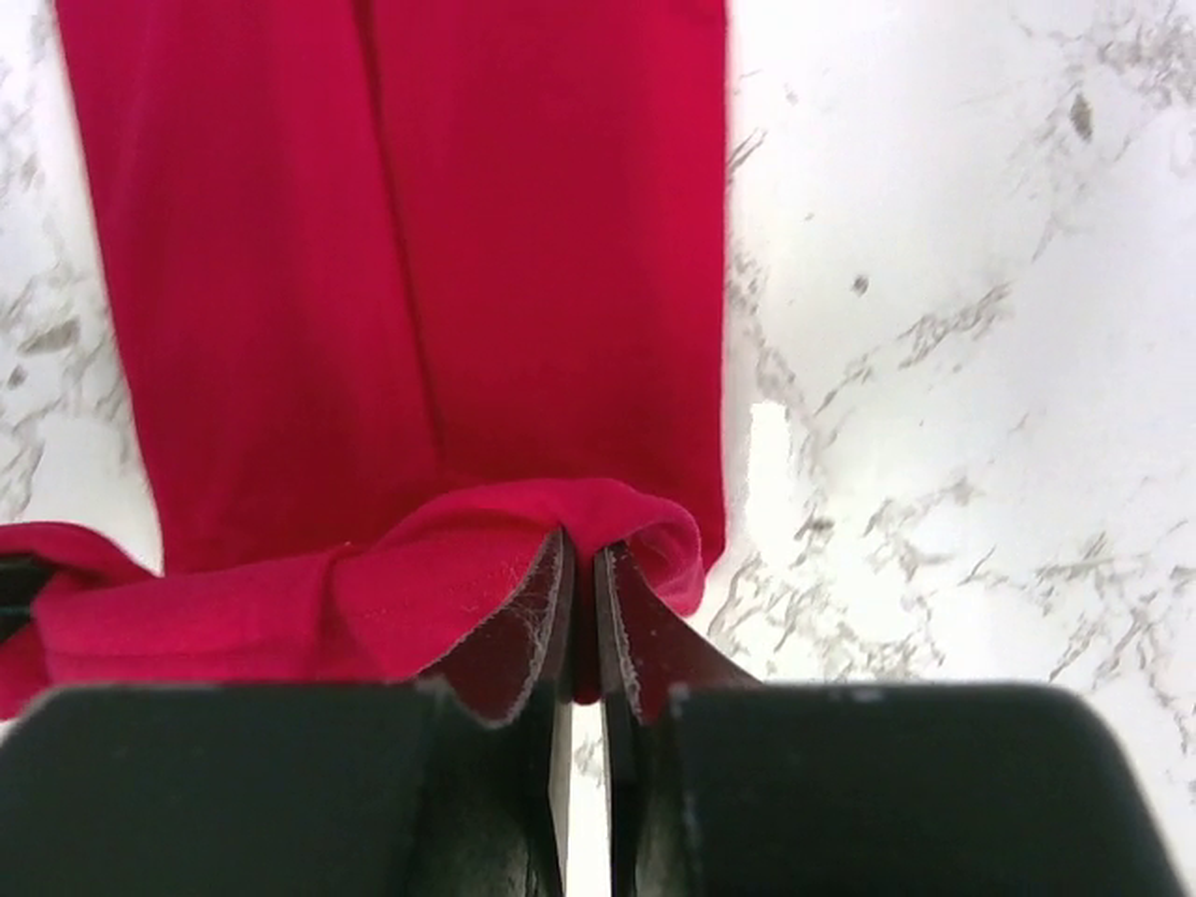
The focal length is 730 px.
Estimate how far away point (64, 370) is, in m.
0.27
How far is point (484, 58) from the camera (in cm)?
22.8
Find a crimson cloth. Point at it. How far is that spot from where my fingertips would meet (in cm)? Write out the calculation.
Where the fingertips would meet: at (585, 552), depth ≈ 14.9 cm
Crimson cloth: at (413, 232), depth ≈ 24.2 cm
Ahead = object depth − fingertip depth = 24.2 − 14.9 = 9.3 cm
Right of the fingertips ≈ -5.8 cm
Down from the fingertips ≈ -9.3 cm
Distance = √(ahead² + right² + down²) = √(9.3² + (-5.8)² + (-9.3)²) = 14.4 cm
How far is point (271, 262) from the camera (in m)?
0.25
